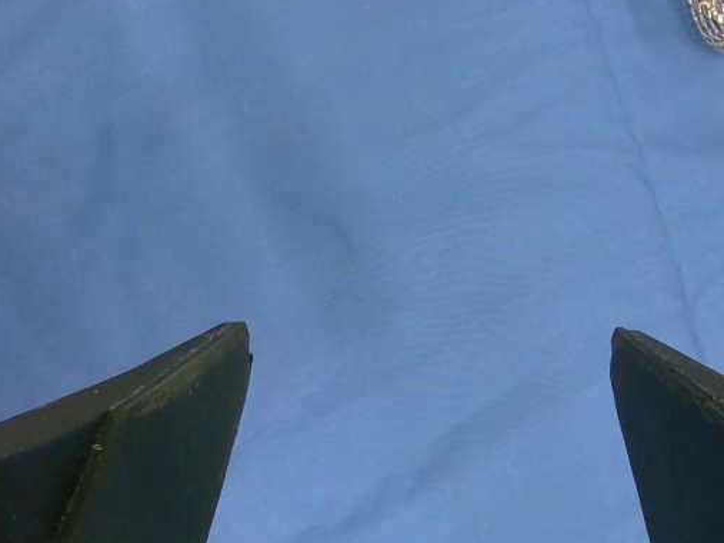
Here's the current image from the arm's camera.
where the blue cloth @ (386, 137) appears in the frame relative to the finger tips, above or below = Above.
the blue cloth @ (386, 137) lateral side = Left.
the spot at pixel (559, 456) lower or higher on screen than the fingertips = Lower.
